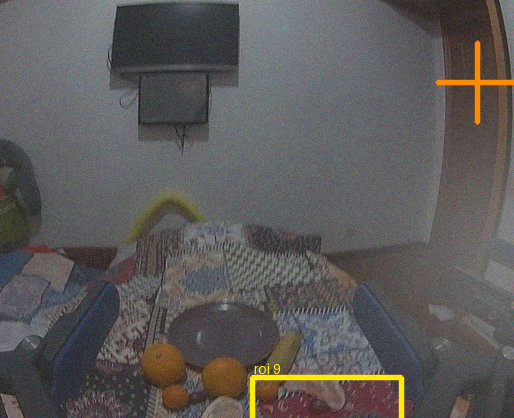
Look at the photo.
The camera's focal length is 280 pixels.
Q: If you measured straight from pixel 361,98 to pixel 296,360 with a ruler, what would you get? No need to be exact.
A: 1.8 m.
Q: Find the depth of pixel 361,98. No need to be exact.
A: 1.8 m.
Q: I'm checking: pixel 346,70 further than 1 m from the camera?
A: Yes.
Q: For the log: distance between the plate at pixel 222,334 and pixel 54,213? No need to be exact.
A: 1.6 m.
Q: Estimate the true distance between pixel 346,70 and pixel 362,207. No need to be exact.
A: 1.0 m.
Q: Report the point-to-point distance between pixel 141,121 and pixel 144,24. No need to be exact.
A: 0.6 m.
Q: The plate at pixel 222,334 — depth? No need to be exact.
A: 0.5 m.
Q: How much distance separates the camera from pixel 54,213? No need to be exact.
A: 1.5 m.
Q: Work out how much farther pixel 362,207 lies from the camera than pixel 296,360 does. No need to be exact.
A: 1.6 m.
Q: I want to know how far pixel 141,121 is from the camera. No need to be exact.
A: 1.4 m.
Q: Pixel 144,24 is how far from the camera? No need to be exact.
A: 1.3 m.
